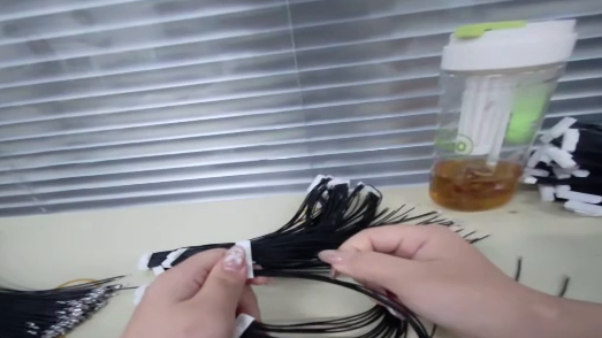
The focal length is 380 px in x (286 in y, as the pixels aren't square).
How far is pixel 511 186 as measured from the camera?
0.355 metres

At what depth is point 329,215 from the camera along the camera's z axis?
35.3cm

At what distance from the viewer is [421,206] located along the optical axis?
0.371 meters

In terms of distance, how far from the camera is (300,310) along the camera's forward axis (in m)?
0.234

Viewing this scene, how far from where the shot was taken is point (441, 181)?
38.0 centimetres

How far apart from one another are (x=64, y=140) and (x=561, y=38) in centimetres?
49.4

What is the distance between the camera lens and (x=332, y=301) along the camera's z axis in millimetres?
248

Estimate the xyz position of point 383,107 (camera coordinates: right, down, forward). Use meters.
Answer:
(0.110, -0.103, 0.566)

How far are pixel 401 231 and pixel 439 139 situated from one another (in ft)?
0.616

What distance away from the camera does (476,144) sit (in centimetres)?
34.7

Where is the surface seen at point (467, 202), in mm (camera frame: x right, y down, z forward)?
(158, 43, 369)

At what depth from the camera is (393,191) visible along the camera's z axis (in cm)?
43.9

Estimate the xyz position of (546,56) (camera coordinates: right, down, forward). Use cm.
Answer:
(16.8, -9.7, 31.1)

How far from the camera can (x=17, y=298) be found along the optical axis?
0.895 feet
